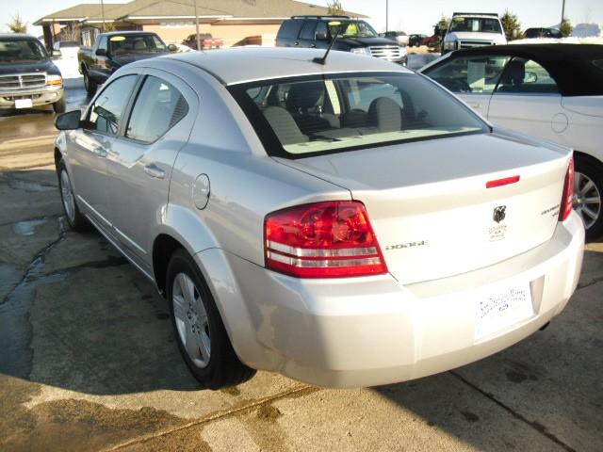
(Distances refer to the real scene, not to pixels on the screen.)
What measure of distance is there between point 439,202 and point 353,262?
401 millimetres

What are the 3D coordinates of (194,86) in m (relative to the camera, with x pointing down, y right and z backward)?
(-0.72, -0.55, -3.23)

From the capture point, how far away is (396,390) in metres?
3.08

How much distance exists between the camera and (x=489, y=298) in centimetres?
246

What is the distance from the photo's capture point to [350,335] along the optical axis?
89.7 inches

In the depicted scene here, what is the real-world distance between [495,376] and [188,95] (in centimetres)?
213

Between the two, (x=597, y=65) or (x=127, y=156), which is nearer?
(x=127, y=156)

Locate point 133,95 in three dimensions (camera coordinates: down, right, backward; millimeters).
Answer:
(-811, -1045, -3889)

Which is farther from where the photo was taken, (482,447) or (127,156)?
(127,156)

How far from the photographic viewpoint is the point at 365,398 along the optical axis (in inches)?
119

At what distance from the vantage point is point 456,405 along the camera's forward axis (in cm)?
295

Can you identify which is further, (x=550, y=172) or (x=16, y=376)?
(x=16, y=376)

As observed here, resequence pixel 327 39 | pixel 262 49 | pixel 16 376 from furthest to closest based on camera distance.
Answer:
pixel 327 39
pixel 262 49
pixel 16 376

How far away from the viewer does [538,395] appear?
119 inches

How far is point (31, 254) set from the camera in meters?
5.22

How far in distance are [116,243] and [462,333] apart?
2700 mm

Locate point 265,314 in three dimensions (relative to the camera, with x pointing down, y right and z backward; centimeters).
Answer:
(34, -14, -245)

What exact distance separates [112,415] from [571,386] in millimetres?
2220

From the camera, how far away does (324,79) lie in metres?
3.34

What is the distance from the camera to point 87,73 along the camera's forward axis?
1939cm

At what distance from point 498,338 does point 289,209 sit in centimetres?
102

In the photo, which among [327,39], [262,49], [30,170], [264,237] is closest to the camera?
[264,237]

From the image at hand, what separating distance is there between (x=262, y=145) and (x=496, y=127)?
1.40m
